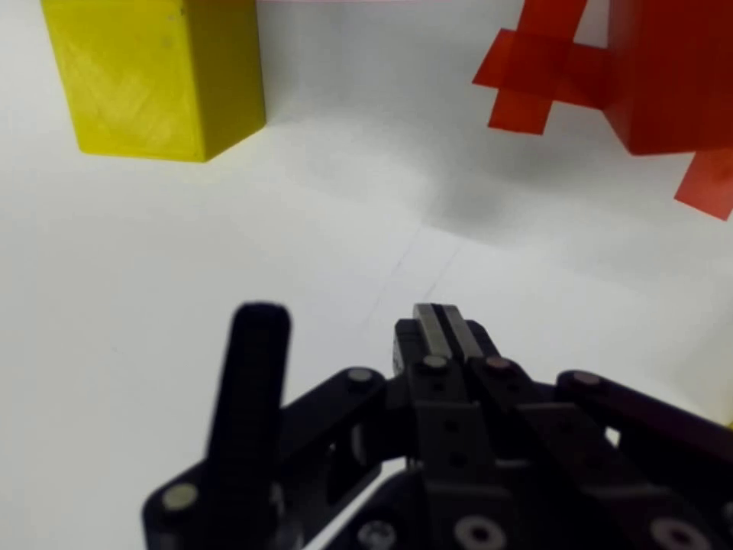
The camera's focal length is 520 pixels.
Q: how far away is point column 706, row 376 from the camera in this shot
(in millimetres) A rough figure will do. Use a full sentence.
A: In camera coordinates, point column 706, row 376 has a depth of 215 mm.
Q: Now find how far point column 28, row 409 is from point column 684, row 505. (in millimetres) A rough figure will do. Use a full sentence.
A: distance from point column 684, row 505 to point column 28, row 409 is roughly 379 mm
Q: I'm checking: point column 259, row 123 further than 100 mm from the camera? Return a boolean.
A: true
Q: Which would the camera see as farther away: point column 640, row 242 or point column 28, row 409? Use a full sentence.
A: In this photo, of point column 640, row 242 and point column 28, row 409, the more distant one is point column 28, row 409.
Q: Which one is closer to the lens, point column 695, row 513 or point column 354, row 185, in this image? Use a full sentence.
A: Between point column 695, row 513 and point column 354, row 185, the lens is nearest to point column 695, row 513.
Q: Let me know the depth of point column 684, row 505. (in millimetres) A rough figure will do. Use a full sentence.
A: The z-distance from the camera to point column 684, row 505 is 77 mm.
